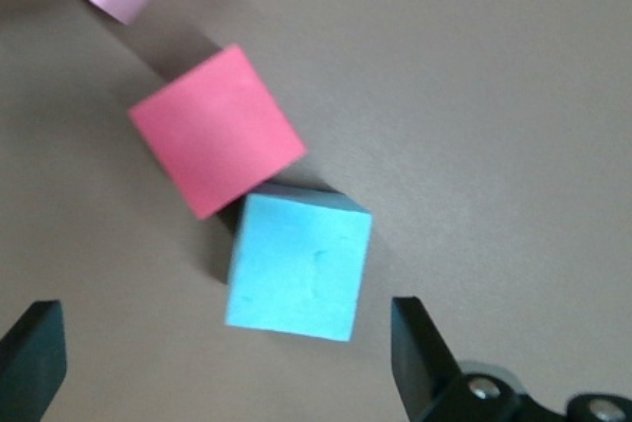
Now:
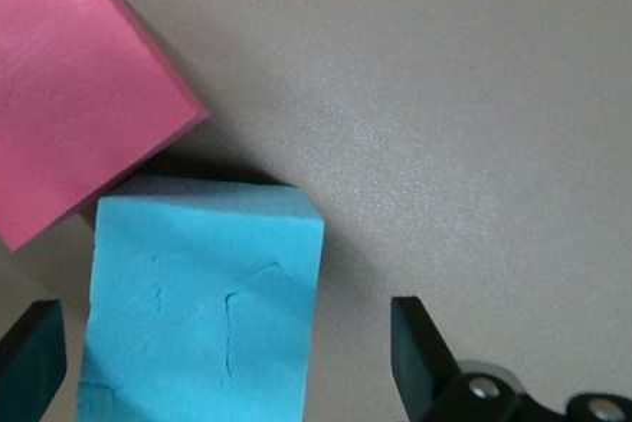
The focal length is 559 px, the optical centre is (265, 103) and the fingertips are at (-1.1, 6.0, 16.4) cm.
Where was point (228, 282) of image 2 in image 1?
[317, 245]
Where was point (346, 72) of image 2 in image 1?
[380, 123]
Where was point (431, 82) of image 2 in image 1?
[434, 133]
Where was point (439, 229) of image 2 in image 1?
[433, 227]
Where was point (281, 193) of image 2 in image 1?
[340, 198]
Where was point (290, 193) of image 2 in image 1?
[344, 198]
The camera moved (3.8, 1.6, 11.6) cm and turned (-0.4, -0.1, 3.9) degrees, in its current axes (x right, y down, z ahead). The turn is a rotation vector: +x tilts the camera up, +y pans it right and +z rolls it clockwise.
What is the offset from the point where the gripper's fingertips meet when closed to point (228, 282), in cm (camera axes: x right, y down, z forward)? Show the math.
Match in image 1: (317, 245)
Lens distortion: small
Without the rotation = (317, 245) rotated by (0.4, 0.1, -3.9) degrees = (327, 237)
Parallax in x = 327 - 228 = 99 px
Pixels from centre = 327 - 265 = 62 px
Depth = (focal length × move right - pixels from centre × move ahead) / parallax = (559 × 3.8 - 62 × 11.6) / 99 = (2124.2 - 719.2) / 99 = 1405 / 99 = 14.2 cm
Right of the camera = (x - centre x) × depth / focal length = (228 - 265) × 14.2 / 559 = -0.9 cm
Down from the camera = (y - centre y) × depth / focal length = (282 - 103) × 14.2 / 559 = 4.5 cm
Offset = (right, down, depth) - fingertips = (-0.9, 4.5, 14.2) - (-1.1, 6.0, 16.4) = (0.2, -1.5, -2.2) cm
Between the fingers? maybe
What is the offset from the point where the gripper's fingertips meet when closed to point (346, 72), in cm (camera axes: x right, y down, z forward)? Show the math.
Match in image 1: (380, 123)
Lens distortion: small
Without the rotation = (380, 123) rotated by (0.4, 0.1, -3.9) degrees = (382, 111)
Parallax in y = 111 - 72 = 39 px
Pixels from centre = 111 - 103 = 8 px
Depth = (focal length × move down - pixels from centre × move ahead) / parallax = (559 × 1.6 - 8 × 11.6) / 39 = (894.4 - 92.8) / 39 = 801.6 / 39 = 20.6 cm
Right of the camera = (x - centre x) × depth / focal length = (346 - 265) × 20.6 / 559 = 3.0 cm
Down from the camera = (y - centre y) × depth / focal length = (72 - 103) × 20.6 / 559 = -1.1 cm
Offset = (right, down, depth) - fingertips = (3.0, -1.1, 20.6) - (-1.1, 6.0, 16.4) = (4.1, -7.1, 4.2) cm
Between the fingers? no
